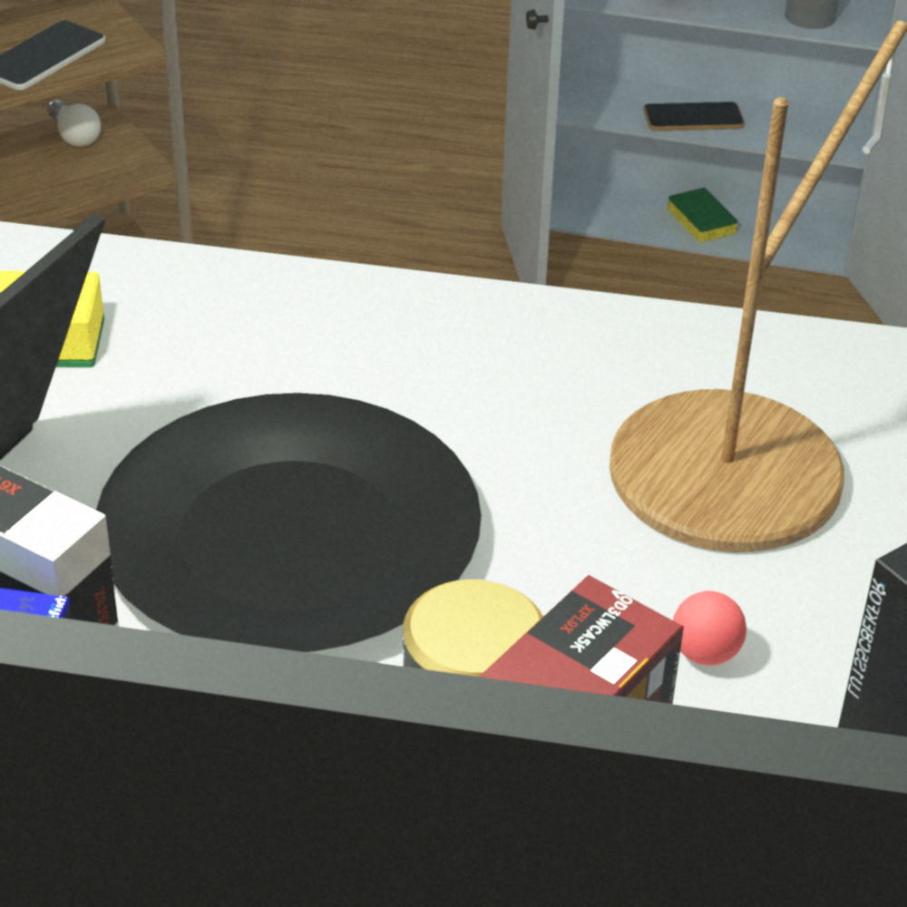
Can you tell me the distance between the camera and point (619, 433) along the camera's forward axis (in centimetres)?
125.9

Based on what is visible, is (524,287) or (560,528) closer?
(560,528)

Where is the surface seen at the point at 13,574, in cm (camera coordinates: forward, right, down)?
(96.3, -21.8, 6.0)

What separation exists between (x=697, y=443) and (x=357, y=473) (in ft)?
0.720

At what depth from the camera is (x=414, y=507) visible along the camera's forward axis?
1210 mm

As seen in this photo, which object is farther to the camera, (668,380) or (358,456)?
(668,380)

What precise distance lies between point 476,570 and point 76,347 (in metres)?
0.329

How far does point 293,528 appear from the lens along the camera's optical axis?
3.932ft

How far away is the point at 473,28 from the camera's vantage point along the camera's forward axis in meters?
3.645

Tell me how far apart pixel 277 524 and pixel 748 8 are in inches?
74.95

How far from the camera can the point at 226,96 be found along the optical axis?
3437 mm

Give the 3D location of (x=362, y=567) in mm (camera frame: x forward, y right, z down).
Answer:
(1174, -55, 69)

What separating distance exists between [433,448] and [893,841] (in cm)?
72.7

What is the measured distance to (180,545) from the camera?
1.184 m

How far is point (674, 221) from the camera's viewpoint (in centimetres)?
315.8

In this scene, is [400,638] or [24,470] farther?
[24,470]

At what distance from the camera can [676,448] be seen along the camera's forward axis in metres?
1.249
